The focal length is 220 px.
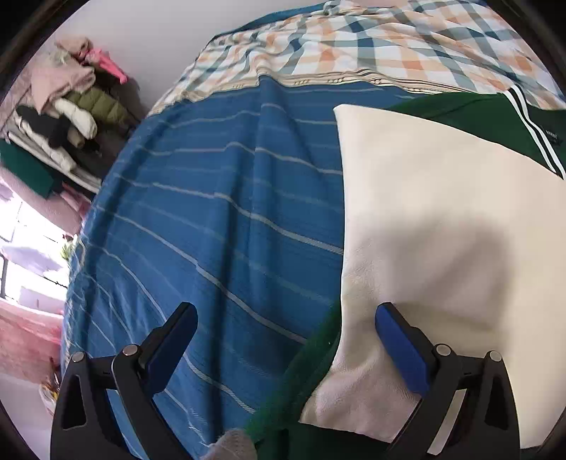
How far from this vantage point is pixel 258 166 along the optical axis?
221 millimetres

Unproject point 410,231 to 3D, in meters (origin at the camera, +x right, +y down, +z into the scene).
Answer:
(0.076, -0.005, 0.116)

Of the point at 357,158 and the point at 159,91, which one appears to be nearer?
the point at 357,158

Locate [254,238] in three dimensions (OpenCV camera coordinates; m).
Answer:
(-0.027, -0.001, 0.194)

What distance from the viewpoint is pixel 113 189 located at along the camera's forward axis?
0.336 m

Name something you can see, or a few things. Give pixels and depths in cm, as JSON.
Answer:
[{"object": "blue striped bedspread", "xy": [219, 212], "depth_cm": 21.8}]

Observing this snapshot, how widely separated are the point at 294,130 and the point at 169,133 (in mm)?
275

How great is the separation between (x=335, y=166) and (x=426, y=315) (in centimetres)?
15.2

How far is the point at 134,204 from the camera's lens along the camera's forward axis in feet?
0.993

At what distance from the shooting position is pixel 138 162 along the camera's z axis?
1.115 ft

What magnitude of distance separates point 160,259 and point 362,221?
228 millimetres

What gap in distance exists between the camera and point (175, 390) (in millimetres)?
162

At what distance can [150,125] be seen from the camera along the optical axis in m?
0.411

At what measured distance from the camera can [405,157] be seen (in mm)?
132

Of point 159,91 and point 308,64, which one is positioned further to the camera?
point 159,91

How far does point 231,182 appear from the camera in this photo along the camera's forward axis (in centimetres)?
22.8

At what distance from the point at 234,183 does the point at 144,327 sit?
205 millimetres
